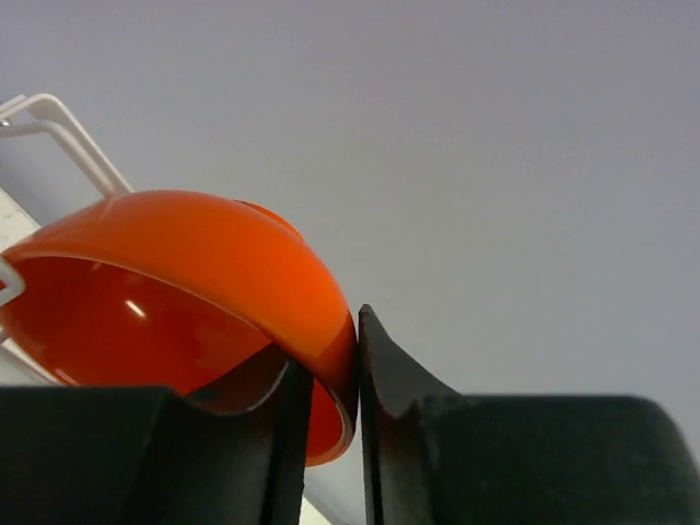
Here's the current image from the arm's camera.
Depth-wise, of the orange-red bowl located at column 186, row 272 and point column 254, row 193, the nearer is the orange-red bowl located at column 186, row 272.
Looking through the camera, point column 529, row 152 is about 234 mm away.
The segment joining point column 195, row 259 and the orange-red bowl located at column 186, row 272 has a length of 5 mm.
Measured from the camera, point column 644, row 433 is 33 mm away.
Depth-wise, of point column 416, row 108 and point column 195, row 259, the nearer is point column 195, row 259.
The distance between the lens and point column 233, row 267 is 96 mm.
